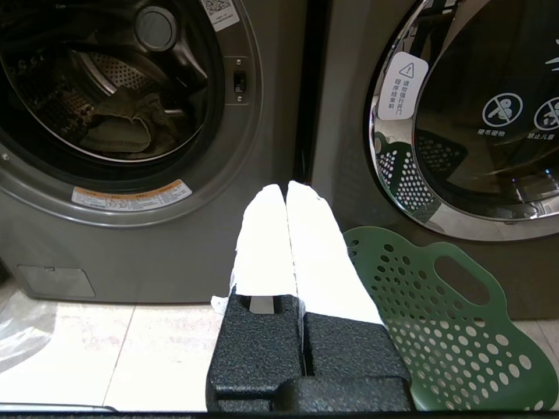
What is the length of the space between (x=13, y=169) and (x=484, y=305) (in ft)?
2.89

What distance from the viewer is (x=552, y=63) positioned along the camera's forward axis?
548 mm

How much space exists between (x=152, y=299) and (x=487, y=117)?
812mm

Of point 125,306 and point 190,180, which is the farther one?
point 125,306

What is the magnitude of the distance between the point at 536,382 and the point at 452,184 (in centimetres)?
32.9

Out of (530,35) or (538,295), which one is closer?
(530,35)

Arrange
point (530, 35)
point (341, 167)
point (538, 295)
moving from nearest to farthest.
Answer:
point (530, 35) < point (341, 167) < point (538, 295)

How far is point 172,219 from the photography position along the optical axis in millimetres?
745

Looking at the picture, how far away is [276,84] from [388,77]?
0.542 ft

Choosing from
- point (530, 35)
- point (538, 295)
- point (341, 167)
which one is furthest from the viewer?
point (538, 295)

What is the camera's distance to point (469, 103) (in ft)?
1.91

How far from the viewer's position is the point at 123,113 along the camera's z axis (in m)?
0.82

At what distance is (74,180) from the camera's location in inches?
28.26

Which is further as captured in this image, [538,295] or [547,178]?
[538,295]

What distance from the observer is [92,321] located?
0.90 m

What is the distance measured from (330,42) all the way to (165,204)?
1.407 ft

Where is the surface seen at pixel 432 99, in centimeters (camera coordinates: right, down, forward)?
(22.4, -16.3, 57.4)

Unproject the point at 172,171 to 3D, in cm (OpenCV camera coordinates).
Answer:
(-20.8, -7.3, 70.3)

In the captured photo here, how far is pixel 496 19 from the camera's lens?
503 mm

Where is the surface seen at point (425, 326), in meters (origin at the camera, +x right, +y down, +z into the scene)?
(0.285, 0.230, 0.761)

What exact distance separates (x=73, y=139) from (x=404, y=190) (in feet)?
2.28

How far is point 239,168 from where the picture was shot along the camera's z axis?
0.69 metres

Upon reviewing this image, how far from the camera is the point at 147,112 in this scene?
0.84 metres
